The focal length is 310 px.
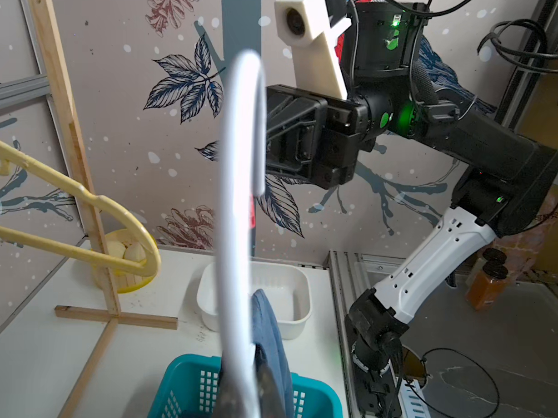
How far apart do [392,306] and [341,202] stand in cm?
35.0

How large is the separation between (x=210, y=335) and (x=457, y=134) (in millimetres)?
541

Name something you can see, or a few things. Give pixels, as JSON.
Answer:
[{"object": "white plastic hanger", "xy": [233, 235]}]

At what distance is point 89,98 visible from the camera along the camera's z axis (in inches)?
27.98

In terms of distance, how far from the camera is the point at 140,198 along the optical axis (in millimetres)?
846

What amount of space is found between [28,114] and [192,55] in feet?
1.352

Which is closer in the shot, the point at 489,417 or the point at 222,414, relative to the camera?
the point at 222,414

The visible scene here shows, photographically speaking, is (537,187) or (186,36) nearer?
(537,187)

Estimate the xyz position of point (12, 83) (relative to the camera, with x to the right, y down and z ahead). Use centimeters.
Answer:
(-54.4, -24.1, 55.8)

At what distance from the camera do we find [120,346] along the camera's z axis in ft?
1.908

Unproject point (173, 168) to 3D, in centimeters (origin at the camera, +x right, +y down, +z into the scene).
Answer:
(-29.0, -10.3, 79.8)

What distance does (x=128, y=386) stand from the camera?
521 millimetres

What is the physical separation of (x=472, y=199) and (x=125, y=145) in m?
0.762

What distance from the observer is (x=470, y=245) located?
50.2 centimetres

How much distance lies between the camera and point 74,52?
660mm

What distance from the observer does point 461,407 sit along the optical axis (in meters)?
0.586

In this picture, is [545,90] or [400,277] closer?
[400,277]

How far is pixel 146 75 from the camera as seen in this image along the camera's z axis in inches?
26.90
